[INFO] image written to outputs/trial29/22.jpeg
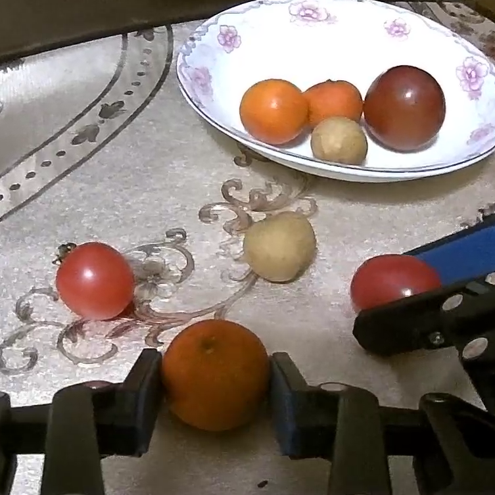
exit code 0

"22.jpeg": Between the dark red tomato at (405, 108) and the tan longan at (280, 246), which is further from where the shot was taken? the dark red tomato
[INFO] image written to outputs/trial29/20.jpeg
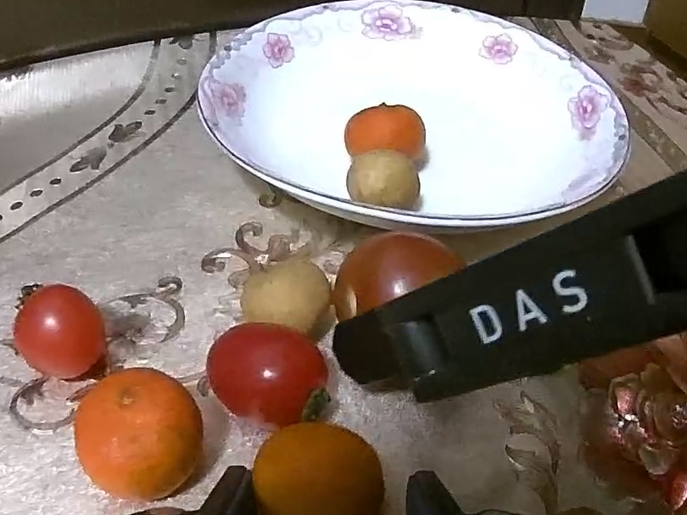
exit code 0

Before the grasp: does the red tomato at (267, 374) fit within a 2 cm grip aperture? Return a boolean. false
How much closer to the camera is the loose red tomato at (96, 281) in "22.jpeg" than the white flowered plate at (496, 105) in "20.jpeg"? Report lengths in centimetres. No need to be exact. 11 cm
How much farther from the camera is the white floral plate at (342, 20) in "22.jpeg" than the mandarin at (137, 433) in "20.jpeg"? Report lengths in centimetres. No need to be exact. 14 cm
